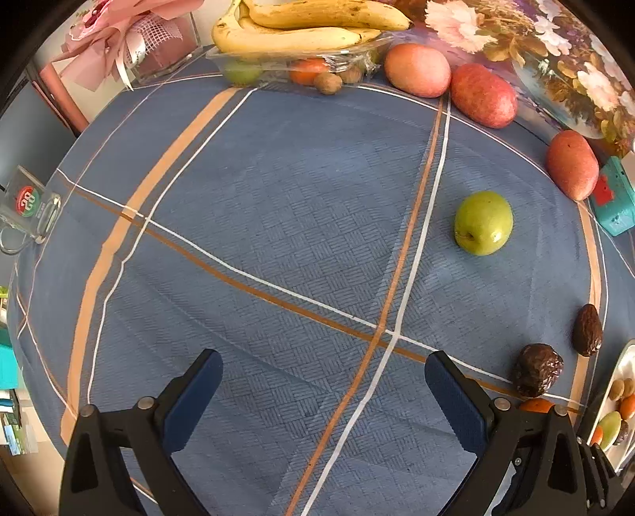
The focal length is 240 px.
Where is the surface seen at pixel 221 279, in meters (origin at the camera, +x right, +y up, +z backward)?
(-0.062, -0.001, -0.144)

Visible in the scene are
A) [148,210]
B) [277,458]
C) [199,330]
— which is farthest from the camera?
[148,210]

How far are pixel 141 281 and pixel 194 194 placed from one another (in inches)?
3.06

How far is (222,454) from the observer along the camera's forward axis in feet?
0.371

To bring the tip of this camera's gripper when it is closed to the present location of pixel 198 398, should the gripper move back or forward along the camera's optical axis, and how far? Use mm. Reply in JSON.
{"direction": "back", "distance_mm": 55}

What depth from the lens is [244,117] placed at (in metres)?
0.186

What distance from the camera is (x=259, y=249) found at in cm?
14.8

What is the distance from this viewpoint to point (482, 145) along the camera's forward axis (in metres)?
0.166

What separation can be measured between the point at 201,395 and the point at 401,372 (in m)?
0.103

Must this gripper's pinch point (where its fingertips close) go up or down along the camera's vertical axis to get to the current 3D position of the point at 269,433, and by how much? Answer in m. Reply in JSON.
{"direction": "down", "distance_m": 0.054}

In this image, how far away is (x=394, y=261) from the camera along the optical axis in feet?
0.468

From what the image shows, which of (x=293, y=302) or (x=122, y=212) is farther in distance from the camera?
(x=122, y=212)

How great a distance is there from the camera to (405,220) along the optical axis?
15.0 cm

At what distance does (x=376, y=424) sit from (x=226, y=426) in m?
0.088

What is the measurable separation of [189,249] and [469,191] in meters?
0.209

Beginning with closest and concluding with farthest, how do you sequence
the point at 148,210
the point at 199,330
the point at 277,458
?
the point at 277,458 < the point at 199,330 < the point at 148,210

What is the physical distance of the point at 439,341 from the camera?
0.129 m

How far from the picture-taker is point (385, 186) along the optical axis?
0.157 meters

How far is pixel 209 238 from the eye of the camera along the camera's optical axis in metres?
0.152

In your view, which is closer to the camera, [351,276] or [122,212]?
[351,276]

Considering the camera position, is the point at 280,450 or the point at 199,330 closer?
the point at 280,450

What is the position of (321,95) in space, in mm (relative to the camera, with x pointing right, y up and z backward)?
(0, 179, -189)

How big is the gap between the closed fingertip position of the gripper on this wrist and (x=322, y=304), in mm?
22

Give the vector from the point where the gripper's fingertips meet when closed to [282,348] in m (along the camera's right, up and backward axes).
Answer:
(-0.021, -0.004, -0.001)

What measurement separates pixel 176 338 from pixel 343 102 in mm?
240

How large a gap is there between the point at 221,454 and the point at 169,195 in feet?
0.642

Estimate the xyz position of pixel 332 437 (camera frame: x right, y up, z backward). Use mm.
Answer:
(7, -90, -117)
